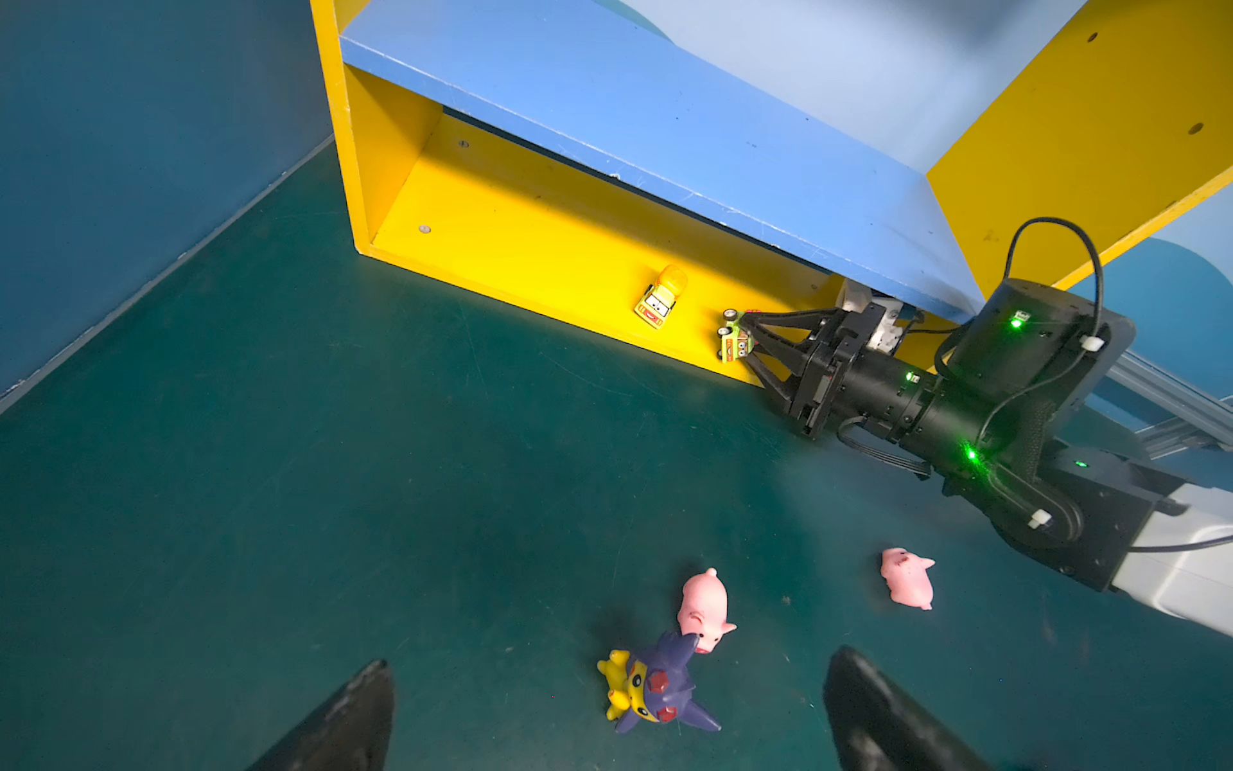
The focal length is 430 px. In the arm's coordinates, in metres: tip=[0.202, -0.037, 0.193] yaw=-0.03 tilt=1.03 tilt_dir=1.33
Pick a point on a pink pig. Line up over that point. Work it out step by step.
Pink pig: at (704, 606)
Where the gripper would land: (495, 690)
Gap right in the image ≈ 0.125 m
Gap up in the image ≈ 0.044 m
Image right, in the arm's axes = (cos(yaw), sin(yaw)) = (cos(-0.03), sin(-0.03)) = (1.000, -0.030)
Image up, in the arm's axes = (-sin(yaw), cos(yaw)) = (0.030, 1.000)
Move = gap right * image right + gap up * image up = 0.125 * (1.000, -0.030) + 0.044 * (0.030, 1.000) = (0.126, 0.040) m
New position = tip + move = (0.202, -0.037) + (0.126, 0.040) = (0.328, 0.003) m
Distance to move = sqrt(0.126^2 + 0.040^2) = 0.132 m
Lined up before the move (within 0.02 m)? 0.132 >= 0.02, so no
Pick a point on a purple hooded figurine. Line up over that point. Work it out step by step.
Purple hooded figurine: at (648, 678)
Where the gripper would land: (495, 690)
Gap right in the image ≈ 0.071 m
Gap up in the image ≈ 0.004 m
Image right, in the arm's axes = (cos(yaw), sin(yaw)) = (cos(-0.03), sin(-0.03)) = (1.000, -0.030)
Image up, in the arm's axes = (-sin(yaw), cos(yaw)) = (0.030, 1.000)
Move = gap right * image right + gap up * image up = 0.071 * (1.000, -0.030) + 0.004 * (0.030, 1.000) = (0.071, 0.002) m
New position = tip + move = (0.202, -0.037) + (0.071, 0.002) = (0.273, -0.035) m
Distance to move = sqrt(0.071^2 + 0.002^2) = 0.071 m
Lined up before the move (within 0.02 m)? 0.071 >= 0.02, so no
